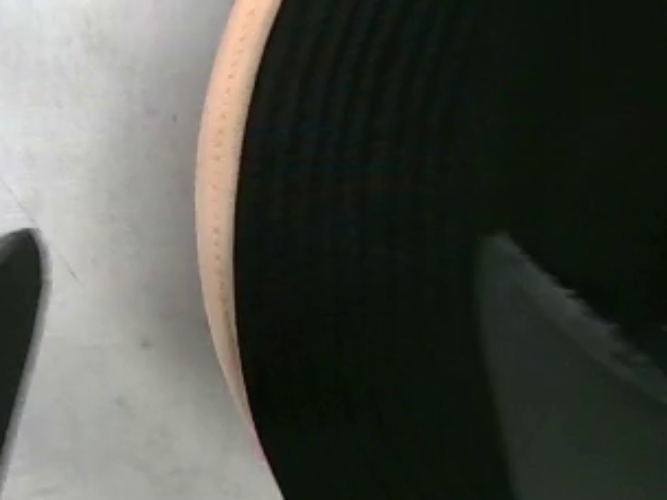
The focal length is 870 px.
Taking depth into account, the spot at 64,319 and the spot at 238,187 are 4.7 in apart.
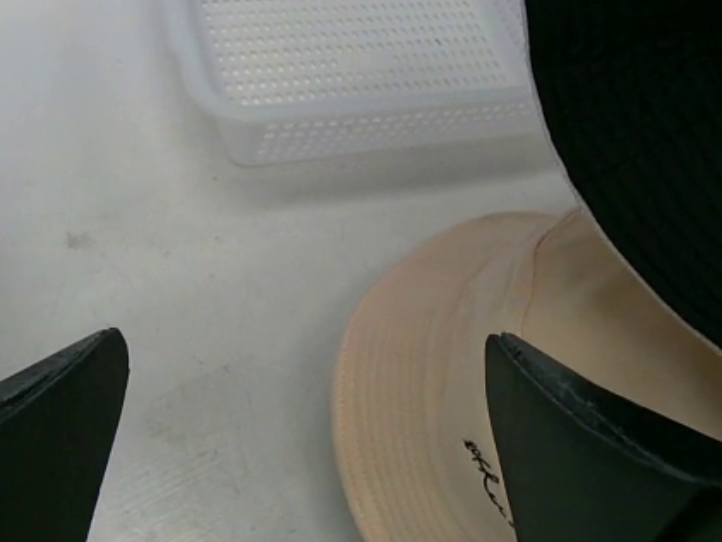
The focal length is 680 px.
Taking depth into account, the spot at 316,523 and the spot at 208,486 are 2.7 in apart.
